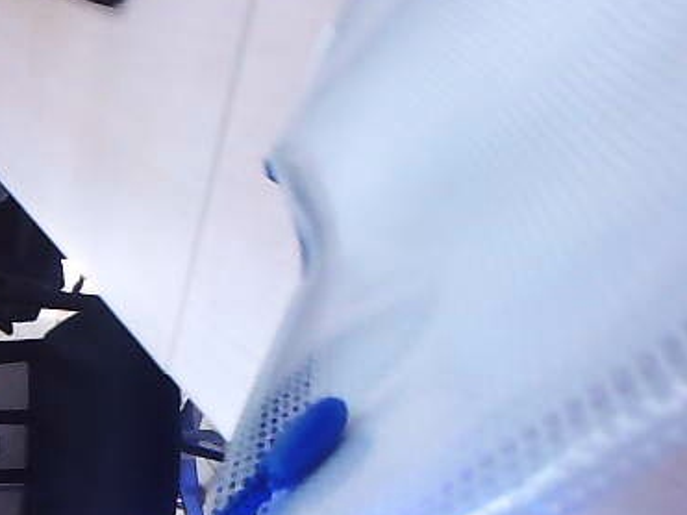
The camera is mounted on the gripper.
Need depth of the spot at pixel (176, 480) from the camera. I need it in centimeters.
145.7 centimeters.
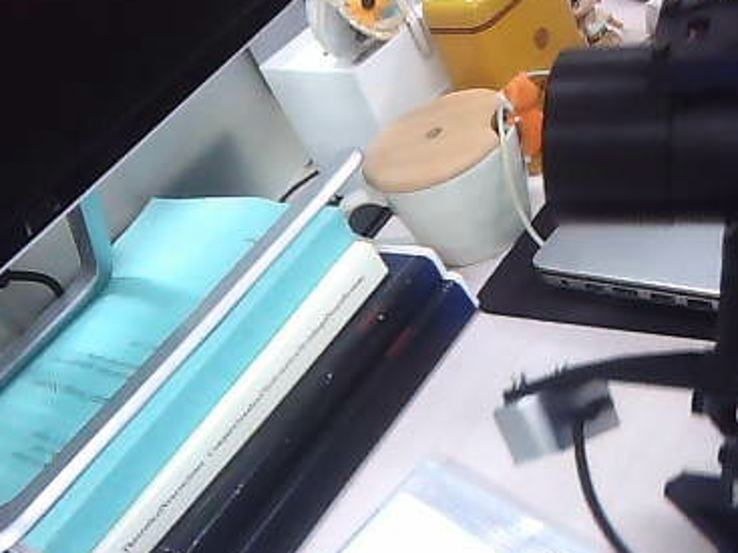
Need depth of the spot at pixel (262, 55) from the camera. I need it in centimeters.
74.7 centimeters.
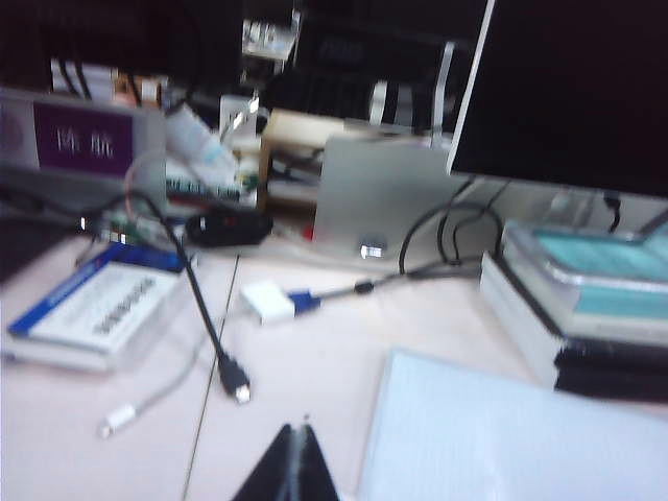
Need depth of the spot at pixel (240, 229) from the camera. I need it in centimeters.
62.9 centimeters.
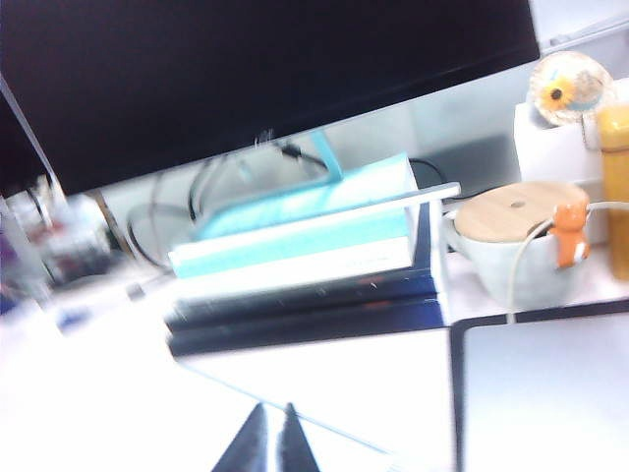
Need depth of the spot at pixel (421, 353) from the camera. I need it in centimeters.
37.2 centimeters.
